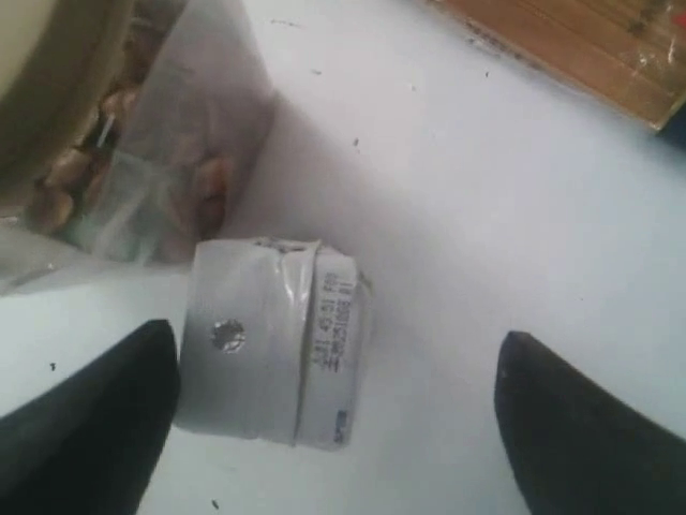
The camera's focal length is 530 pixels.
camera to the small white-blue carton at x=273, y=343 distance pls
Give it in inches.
4.8 inches, roughly.
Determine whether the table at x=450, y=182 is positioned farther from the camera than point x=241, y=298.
Yep.
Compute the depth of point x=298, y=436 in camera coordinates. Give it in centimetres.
It's roughly 12.3 centimetres from the lens.
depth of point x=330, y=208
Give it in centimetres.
Roughly 23.0 centimetres.
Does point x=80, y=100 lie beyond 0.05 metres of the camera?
Yep.
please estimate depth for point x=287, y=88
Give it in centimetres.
It's roughly 23.4 centimetres from the lens.
